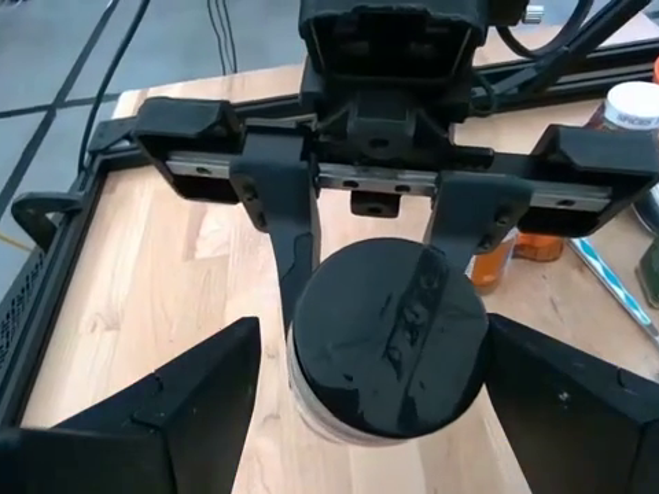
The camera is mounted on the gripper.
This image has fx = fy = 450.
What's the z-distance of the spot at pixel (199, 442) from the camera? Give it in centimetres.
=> I'd say 7.0 centimetres.
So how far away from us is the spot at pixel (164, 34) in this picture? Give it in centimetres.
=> Estimated at 274.7 centimetres.
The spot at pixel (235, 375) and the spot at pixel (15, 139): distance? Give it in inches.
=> Around 106.8 inches.
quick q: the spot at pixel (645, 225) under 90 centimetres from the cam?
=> yes
